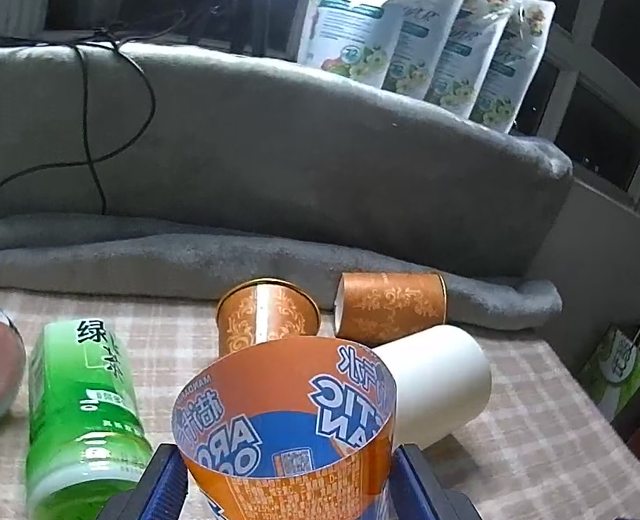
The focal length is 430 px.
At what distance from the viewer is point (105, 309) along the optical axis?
313mm

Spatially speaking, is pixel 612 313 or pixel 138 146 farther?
pixel 612 313

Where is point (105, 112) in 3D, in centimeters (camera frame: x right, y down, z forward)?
(-16.6, -12.5, 30.2)

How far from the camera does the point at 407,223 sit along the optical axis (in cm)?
43.5

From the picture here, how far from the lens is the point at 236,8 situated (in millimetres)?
379

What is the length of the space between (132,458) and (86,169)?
0.855 ft

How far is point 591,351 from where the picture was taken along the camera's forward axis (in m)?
0.661

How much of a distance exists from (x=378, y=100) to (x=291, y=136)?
8.6 cm

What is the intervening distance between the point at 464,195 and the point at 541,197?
0.364 ft

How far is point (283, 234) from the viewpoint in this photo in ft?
1.323

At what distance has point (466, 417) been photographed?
0.853 feet

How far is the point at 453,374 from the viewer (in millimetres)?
249

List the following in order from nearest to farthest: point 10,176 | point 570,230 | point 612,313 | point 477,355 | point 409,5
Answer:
point 477,355 < point 10,176 < point 409,5 < point 570,230 < point 612,313

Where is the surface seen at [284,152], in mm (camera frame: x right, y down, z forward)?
(-29, -93, 366)

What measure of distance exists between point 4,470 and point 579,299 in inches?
27.70

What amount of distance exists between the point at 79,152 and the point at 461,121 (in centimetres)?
35.1

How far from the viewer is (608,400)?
60.7 cm

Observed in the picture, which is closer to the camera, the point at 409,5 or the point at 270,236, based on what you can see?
the point at 270,236

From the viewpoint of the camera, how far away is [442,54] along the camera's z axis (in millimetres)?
490

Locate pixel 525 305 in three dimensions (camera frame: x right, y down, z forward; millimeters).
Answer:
(230, 42, 446)

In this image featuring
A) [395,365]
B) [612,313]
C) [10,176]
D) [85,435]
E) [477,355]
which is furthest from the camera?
[612,313]

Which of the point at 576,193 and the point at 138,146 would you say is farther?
the point at 576,193
